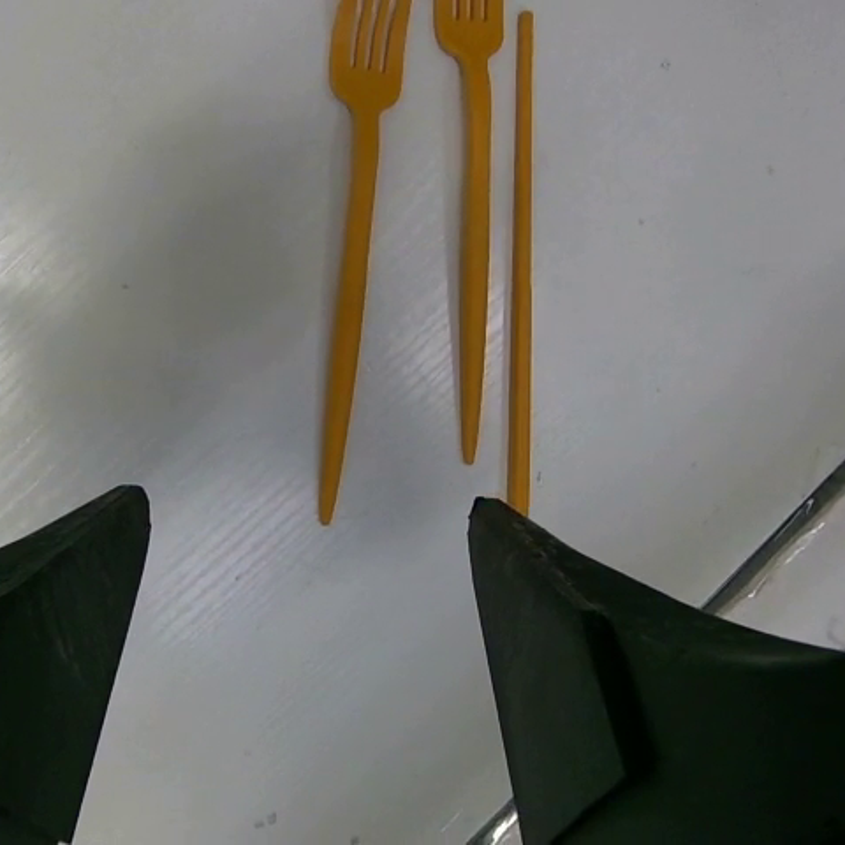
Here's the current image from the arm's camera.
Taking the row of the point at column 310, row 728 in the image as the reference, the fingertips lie above it.
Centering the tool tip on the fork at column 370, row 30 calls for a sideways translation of 0.6 in right.
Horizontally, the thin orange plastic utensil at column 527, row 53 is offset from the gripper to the right.
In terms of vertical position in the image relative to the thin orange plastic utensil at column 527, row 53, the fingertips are further down.
